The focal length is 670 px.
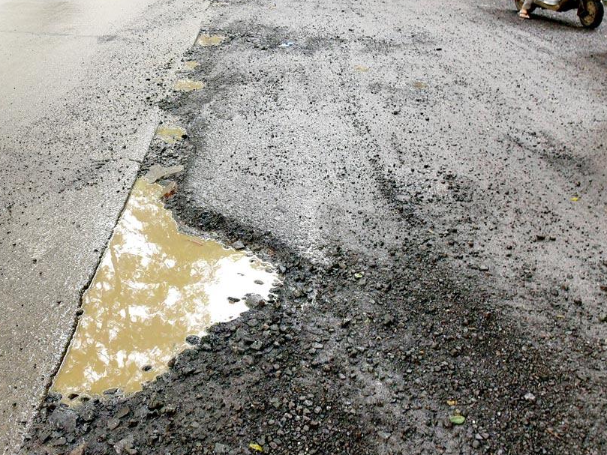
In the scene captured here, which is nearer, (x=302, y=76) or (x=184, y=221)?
(x=184, y=221)

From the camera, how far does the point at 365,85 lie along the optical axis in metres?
7.36

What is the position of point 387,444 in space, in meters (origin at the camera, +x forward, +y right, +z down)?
(2.64, 0.33, 0.86)

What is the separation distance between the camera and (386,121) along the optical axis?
6279 mm

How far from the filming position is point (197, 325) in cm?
336

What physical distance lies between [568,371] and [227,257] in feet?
6.31

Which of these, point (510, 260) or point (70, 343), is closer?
point (70, 343)

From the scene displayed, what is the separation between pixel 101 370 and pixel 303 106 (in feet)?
13.5

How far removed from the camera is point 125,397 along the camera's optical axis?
9.38 ft

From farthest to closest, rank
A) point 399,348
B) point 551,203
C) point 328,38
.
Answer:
point 328,38, point 551,203, point 399,348

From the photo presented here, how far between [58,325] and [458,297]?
6.85 ft

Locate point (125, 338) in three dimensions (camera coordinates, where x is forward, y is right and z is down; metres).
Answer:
(3.28, -0.89, 0.56)

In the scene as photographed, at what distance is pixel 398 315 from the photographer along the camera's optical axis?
11.2 feet

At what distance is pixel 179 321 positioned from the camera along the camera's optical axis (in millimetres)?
3422

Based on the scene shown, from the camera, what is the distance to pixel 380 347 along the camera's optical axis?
3.19 m

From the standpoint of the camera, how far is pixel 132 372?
3.05 m

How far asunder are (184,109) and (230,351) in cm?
376

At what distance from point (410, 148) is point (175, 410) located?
3.51 m

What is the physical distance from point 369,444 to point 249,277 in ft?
4.49

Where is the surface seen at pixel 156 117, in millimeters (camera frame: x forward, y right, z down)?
(6162, -1374, -1029)

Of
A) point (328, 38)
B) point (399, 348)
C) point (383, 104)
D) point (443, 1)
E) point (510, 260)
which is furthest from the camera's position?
point (443, 1)

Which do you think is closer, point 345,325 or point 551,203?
point 345,325

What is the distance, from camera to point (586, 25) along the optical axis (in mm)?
10575
